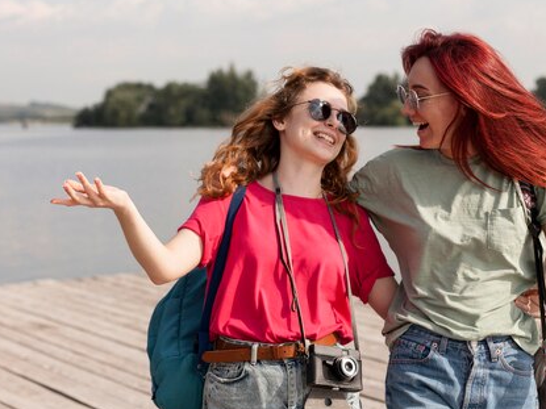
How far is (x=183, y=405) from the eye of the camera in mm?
2392

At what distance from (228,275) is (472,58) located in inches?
28.8

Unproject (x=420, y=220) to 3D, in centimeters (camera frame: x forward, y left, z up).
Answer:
(236, -33, -4)

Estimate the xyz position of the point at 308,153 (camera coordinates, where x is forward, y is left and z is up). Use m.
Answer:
(2.44, -0.08, 0.12)

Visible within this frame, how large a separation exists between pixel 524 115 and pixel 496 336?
50 cm

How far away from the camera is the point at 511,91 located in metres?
2.34

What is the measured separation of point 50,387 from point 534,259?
3337 millimetres

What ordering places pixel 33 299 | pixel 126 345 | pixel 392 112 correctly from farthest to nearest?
pixel 392 112 > pixel 33 299 > pixel 126 345

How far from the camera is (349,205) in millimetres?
2475

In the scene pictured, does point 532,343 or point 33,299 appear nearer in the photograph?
point 532,343

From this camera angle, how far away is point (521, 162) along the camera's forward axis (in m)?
2.32

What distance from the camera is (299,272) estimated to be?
234cm

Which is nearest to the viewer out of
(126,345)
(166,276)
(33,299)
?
(166,276)

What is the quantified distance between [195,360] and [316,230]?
0.41 metres

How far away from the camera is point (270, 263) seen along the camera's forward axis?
2.34m

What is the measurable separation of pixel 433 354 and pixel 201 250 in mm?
564

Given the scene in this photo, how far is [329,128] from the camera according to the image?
8.05ft

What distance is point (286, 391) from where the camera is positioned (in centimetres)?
227

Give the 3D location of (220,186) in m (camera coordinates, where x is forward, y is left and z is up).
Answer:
(2.40, 0.12, 0.04)

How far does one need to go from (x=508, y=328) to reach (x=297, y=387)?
491mm

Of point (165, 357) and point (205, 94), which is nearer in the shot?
point (165, 357)

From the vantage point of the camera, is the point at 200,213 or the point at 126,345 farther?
the point at 126,345

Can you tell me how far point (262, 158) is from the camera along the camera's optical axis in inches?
100
